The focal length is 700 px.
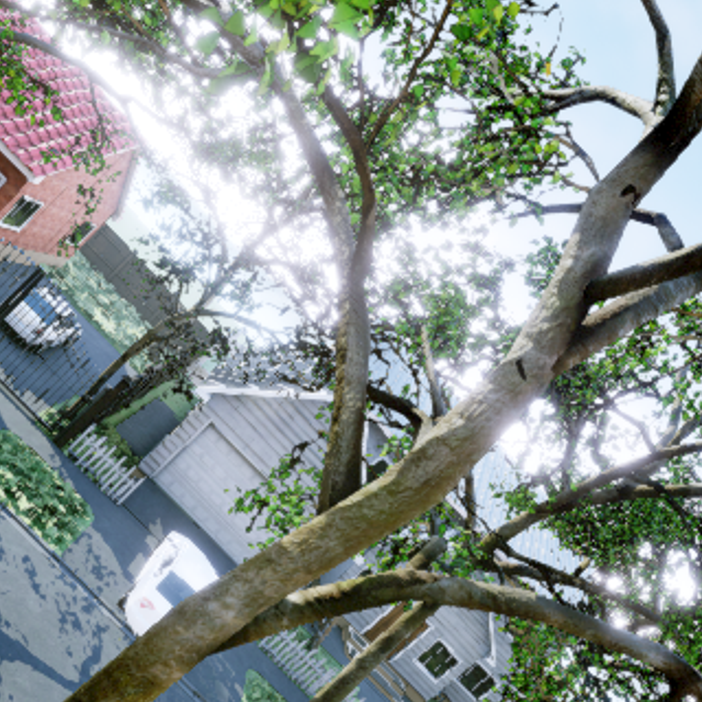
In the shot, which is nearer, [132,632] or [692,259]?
[692,259]

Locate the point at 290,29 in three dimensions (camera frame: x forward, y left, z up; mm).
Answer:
(4673, 411, 1978)

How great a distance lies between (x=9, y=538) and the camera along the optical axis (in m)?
12.7

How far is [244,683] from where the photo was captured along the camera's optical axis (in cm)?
1600

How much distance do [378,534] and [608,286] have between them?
2393 mm

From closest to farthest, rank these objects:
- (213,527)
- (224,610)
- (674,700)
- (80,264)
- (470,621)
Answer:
(224,610)
(674,700)
(213,527)
(470,621)
(80,264)

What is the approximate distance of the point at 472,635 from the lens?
85.3ft

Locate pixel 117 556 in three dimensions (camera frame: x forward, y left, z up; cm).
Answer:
(1563, 554, -488)

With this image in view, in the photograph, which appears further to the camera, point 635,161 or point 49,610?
point 49,610

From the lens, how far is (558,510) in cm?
1569

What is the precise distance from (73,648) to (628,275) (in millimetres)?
11195

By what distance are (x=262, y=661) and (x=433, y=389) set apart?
13738mm

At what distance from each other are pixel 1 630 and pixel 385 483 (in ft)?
29.0

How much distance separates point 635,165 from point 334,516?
353 centimetres

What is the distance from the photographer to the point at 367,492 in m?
5.06

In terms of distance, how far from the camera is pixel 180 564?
1472 centimetres

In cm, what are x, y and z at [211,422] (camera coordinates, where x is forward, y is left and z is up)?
(1980, 407, -214)

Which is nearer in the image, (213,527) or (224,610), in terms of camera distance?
(224,610)

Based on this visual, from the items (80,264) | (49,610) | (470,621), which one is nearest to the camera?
(49,610)

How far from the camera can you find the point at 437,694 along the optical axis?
28.2 metres

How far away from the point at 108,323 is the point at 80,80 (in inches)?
401

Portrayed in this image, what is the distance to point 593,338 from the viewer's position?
18.0 ft

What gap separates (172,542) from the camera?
1617 centimetres
